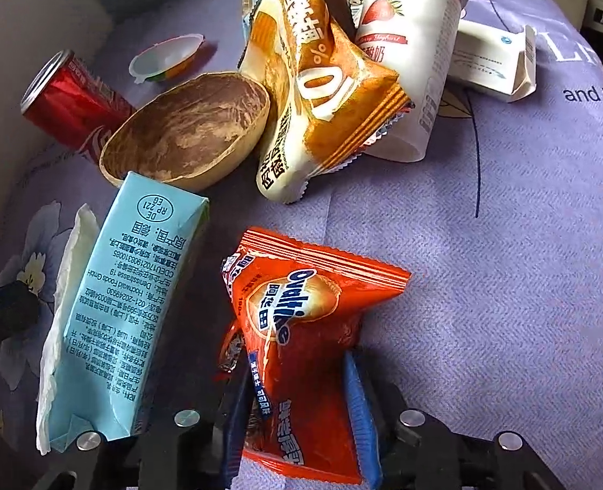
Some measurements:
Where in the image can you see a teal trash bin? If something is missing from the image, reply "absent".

absent

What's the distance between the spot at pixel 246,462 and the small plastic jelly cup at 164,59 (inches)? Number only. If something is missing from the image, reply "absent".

12.7

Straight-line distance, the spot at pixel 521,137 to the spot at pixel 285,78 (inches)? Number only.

5.1

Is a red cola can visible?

Yes

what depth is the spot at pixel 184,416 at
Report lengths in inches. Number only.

2.9

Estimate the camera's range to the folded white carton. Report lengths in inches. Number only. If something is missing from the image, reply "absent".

5.7

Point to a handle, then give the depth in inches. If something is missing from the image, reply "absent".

absent

